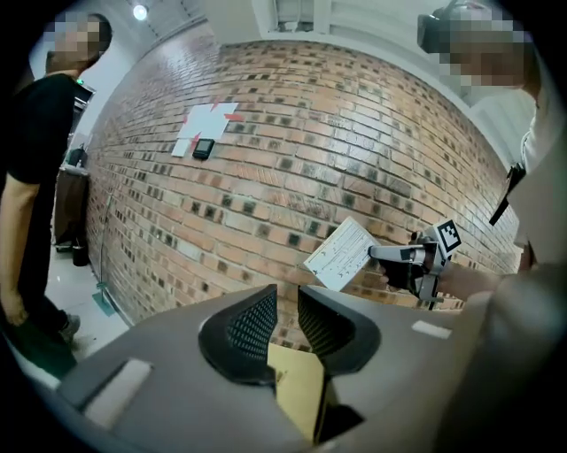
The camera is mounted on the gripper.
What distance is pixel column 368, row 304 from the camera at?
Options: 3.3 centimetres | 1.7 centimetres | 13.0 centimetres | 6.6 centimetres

6.6 centimetres

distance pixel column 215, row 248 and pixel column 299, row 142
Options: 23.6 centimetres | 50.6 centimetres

50.6 centimetres

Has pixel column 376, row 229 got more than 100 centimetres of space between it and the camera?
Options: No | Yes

No

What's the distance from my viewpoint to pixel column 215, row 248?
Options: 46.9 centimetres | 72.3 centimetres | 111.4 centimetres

46.9 centimetres

